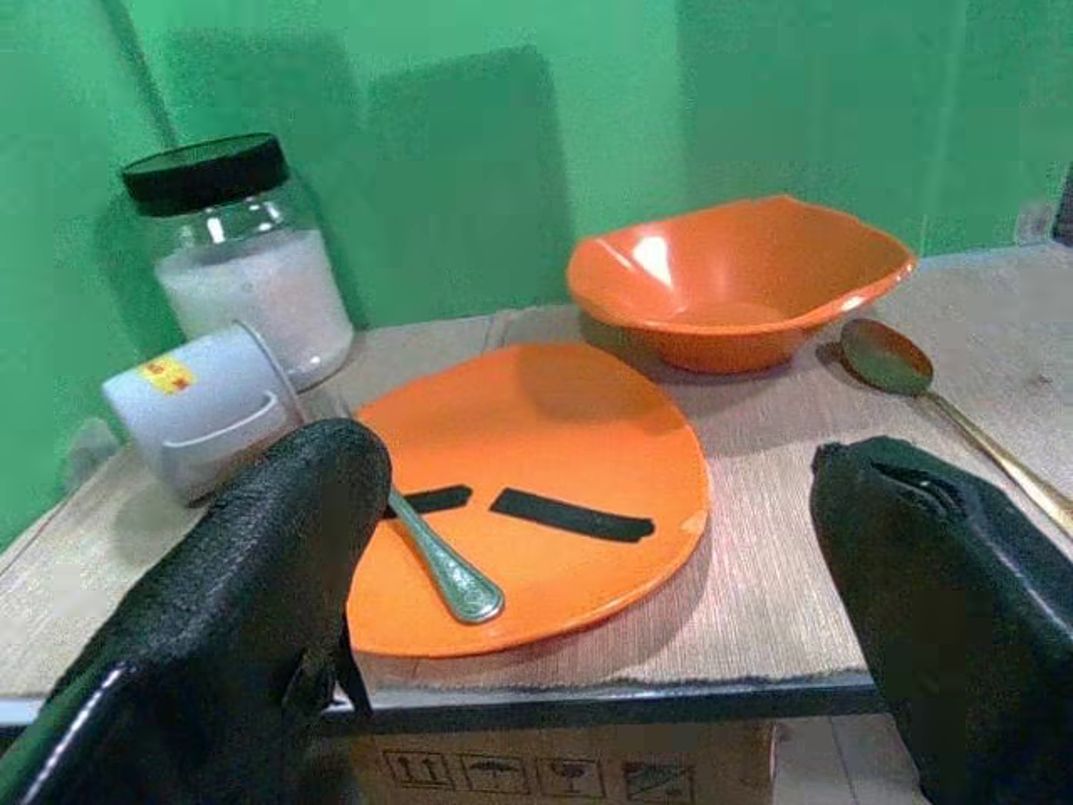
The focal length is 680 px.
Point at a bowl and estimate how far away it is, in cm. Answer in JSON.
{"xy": [725, 285], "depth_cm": 45.7}
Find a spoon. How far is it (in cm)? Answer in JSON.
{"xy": [884, 359], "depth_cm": 37.1}
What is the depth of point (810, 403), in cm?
37.5
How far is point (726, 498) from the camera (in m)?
0.318
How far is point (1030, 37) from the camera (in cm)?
42.3
